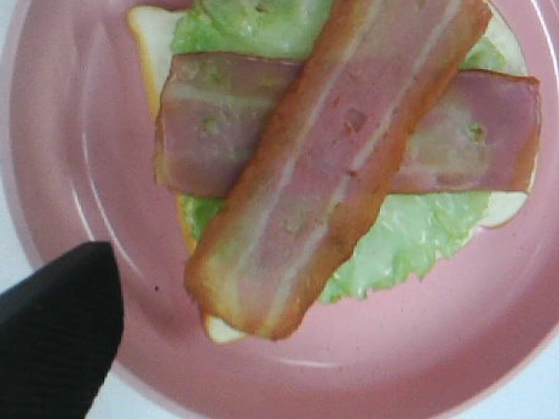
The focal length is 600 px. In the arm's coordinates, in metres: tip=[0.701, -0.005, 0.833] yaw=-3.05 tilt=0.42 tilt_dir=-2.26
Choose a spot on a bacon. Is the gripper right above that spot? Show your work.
Bacon: pixel (410, 11)
Where the gripper would land: (292, 214)
Gap right in the image ≈ 0.037 m
Gap up in the image ≈ 0.062 m
Image right, in the arm's axes = (cos(yaw), sin(yaw)) = (cos(-3.05), sin(-3.05)) = (-0.996, -0.091)
Image up, in the arm's axes = (-sin(yaw), cos(yaw)) = (0.091, -0.996)
Move = gap right × image right + gap up × image up = 0.037 × (-0.996, -0.091) + 0.062 × (0.091, -0.996) = (-0.031, -0.065) m
New position = tip + move = (0.701, -0.005) + (-0.031, -0.065) = (0.670, -0.070) m
Distance to move = √((-0.031)² + (-0.065)²) = 0.072 m
Lined up (within 0.02 m)? 0.072 ≥ 0.02, so no
